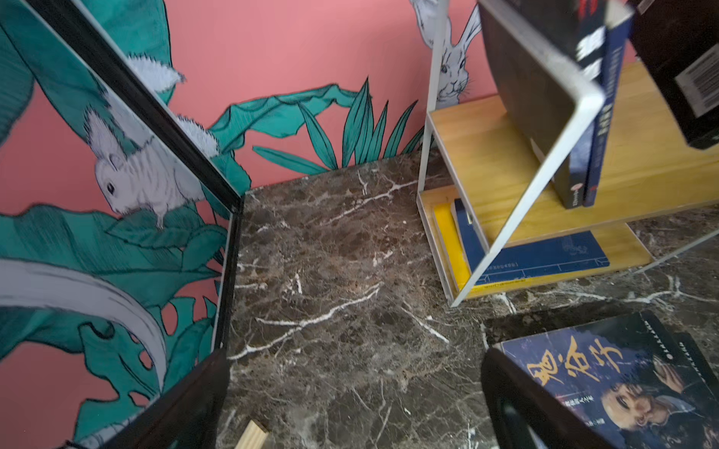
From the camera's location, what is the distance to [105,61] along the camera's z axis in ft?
1.156

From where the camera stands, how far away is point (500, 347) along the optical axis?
351mm

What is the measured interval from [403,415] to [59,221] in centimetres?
47.9

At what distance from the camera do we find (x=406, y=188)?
55.7cm

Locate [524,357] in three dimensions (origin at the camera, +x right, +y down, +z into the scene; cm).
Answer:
(21.4, 16.1, 34.3)

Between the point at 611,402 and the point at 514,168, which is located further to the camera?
the point at 611,402

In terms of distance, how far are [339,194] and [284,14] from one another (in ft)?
1.035

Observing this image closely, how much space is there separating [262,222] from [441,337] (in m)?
0.417

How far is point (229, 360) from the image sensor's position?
1.425 feet

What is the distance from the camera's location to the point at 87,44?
332 millimetres

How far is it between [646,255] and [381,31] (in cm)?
51.3

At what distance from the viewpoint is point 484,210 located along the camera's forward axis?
0.269m

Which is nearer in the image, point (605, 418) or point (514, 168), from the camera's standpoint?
point (514, 168)

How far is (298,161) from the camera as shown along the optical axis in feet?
1.931

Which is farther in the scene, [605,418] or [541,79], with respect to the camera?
[605,418]

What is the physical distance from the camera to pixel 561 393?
12.97 inches

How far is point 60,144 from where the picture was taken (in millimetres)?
293

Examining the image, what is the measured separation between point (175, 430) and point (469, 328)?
41.7 cm

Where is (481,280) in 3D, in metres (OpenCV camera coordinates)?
(0.177, 0.075, 0.381)

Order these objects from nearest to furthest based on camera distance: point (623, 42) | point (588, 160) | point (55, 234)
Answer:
point (623, 42)
point (588, 160)
point (55, 234)

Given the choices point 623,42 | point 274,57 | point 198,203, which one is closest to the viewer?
point 623,42

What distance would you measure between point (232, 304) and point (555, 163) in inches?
20.38

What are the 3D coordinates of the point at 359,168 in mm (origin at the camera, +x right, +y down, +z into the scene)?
(-2, -126, 605)
